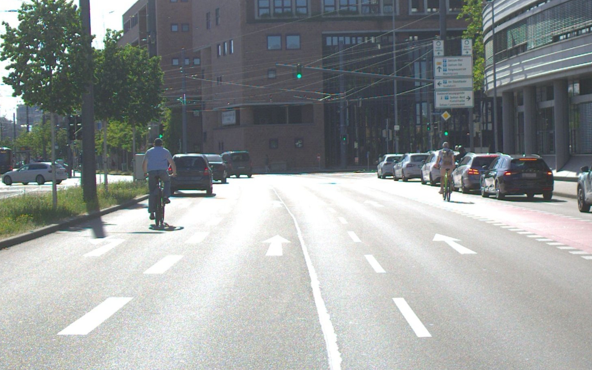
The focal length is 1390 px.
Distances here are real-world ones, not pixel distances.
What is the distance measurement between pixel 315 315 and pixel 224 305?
47.3 inches

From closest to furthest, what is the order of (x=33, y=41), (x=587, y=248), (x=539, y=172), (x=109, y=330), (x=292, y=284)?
(x=109, y=330) → (x=292, y=284) → (x=587, y=248) → (x=33, y=41) → (x=539, y=172)

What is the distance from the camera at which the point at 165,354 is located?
10.7 m

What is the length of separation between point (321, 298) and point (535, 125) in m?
57.1

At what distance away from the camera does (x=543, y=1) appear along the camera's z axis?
62401 mm

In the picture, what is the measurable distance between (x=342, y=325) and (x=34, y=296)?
4.01 m

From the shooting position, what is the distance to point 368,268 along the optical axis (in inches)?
715

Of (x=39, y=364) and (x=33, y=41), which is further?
(x=33, y=41)

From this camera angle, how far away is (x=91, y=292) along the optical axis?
1530 cm

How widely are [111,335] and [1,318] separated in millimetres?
1616

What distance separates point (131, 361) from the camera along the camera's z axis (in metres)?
10.4

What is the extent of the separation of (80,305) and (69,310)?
359 millimetres

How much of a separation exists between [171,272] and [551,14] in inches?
1779

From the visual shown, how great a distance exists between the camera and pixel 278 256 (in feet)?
65.8

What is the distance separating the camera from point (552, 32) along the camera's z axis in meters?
60.2

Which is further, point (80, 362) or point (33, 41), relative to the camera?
point (33, 41)

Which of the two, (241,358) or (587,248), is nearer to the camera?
(241,358)

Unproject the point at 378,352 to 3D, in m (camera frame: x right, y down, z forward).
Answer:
(0.64, 1.30, 10.82)

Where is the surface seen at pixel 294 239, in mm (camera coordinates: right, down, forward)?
(-18, 921, 23849)

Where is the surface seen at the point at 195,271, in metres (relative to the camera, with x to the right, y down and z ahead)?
(-1.28, 1.10, 17.79)

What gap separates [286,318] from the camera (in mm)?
12947

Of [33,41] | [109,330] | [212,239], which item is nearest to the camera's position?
[109,330]

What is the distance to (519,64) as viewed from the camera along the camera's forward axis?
7833cm
